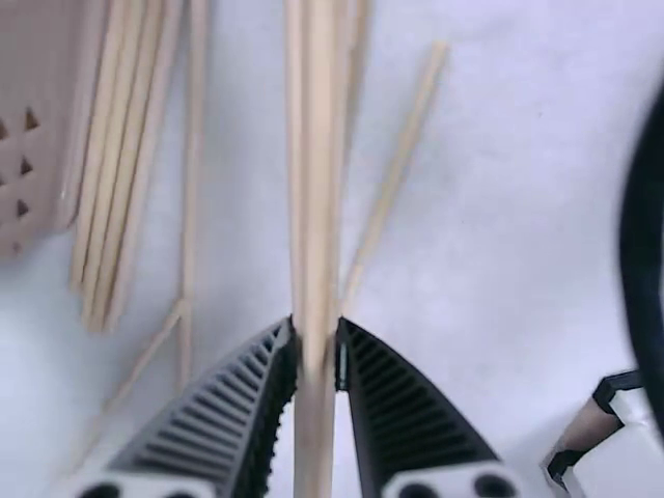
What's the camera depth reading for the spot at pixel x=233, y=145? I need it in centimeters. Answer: 17.9 centimeters
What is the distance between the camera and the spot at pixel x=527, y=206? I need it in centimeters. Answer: 19.7 centimeters
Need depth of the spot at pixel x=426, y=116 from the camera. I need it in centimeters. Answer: 17.5 centimeters
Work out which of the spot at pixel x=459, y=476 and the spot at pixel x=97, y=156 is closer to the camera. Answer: the spot at pixel x=459, y=476
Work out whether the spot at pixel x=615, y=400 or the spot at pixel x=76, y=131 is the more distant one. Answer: the spot at pixel x=615, y=400
